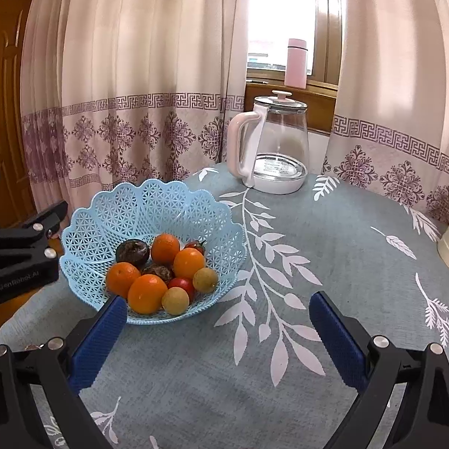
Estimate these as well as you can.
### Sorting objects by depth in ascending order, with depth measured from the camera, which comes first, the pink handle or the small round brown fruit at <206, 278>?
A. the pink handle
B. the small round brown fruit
B. the small round brown fruit

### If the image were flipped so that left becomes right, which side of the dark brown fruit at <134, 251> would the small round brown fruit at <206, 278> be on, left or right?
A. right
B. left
B. left

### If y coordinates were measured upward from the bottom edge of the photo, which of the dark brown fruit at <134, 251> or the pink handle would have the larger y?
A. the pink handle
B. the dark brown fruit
A. the pink handle

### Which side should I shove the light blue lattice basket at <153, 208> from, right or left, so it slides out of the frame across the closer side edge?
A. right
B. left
A. right

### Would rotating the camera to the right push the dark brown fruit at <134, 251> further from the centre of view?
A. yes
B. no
A. yes

